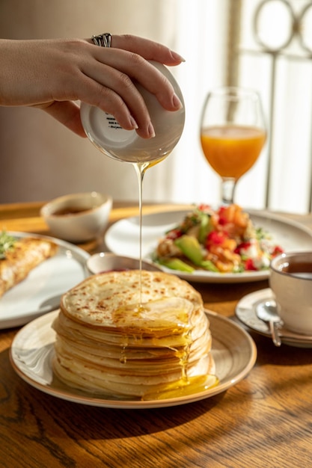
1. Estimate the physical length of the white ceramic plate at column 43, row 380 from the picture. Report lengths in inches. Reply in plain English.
Probably 9.2 inches.
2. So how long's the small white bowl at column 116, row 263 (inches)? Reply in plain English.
I'd put the small white bowl at column 116, row 263 at 3.3 inches.
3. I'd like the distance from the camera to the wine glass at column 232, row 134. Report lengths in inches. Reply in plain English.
It's about 54.9 inches away.
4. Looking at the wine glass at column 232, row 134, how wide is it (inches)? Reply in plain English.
It measures about 3.6 inches.
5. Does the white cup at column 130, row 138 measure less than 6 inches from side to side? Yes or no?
Yes.
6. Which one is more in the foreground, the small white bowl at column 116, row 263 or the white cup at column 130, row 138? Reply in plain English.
The white cup is closer to the camera.
